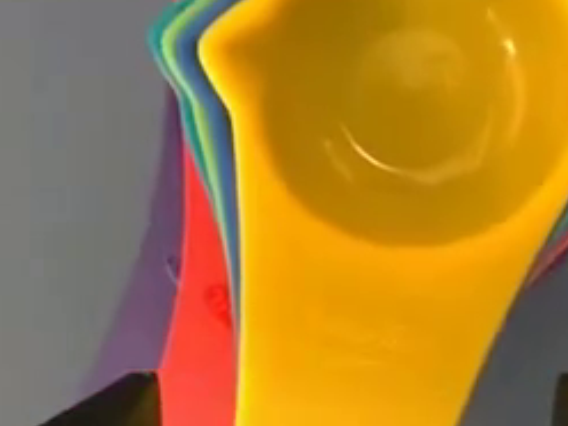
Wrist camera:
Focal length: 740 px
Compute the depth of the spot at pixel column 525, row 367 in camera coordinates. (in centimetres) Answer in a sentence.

I'd say 16 cm.

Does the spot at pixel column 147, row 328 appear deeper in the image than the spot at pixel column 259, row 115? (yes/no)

Yes.

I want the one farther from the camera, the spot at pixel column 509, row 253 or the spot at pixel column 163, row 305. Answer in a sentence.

The spot at pixel column 163, row 305 is the farther one.

